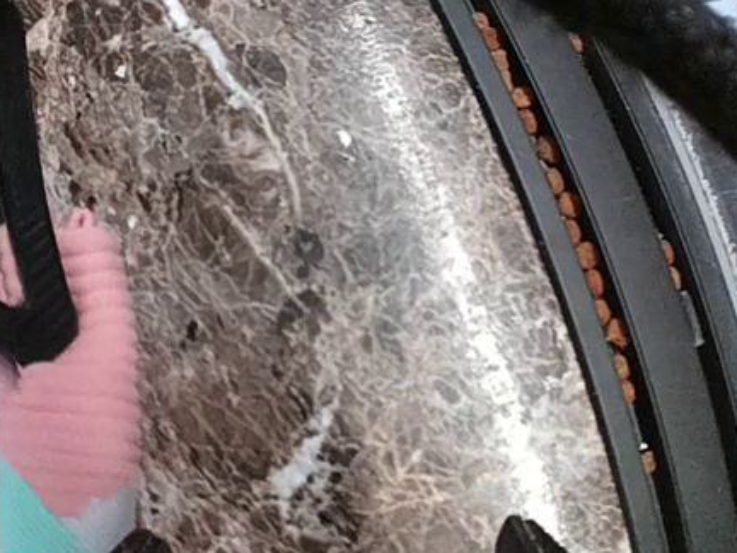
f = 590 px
The pink socks at pixel (48, 417) — depth?
118 mm.
is pixel (246, 50) further away than 100 mm from cam
Yes.
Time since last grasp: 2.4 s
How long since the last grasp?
2.4 seconds
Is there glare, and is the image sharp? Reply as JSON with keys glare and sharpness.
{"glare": true, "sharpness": "slightly soft"}
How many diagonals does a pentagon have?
A pentagon has five diagonals.
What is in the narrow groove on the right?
It is a row of small reddish-brown pellets.
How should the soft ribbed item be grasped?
Gently pinch the fabric
Quick one: depth of pixel (497, 427)?
153 mm.
